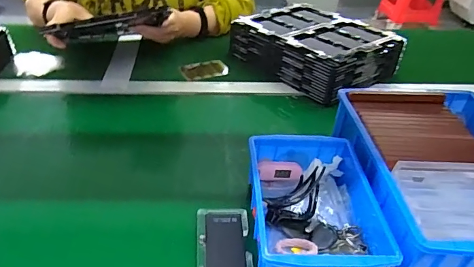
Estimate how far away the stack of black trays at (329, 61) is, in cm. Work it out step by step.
Opposite edges: (231, 23), (391, 79)
Physical span ≈ 34.9 cm
Span in the image = √((391 - 231)² + (79 - 23)²) = 170 px
Focal length ≈ 390 px
Depth = focal length × physical span / span in the image = 390 × 34.9 / 170 = 80.1 cm
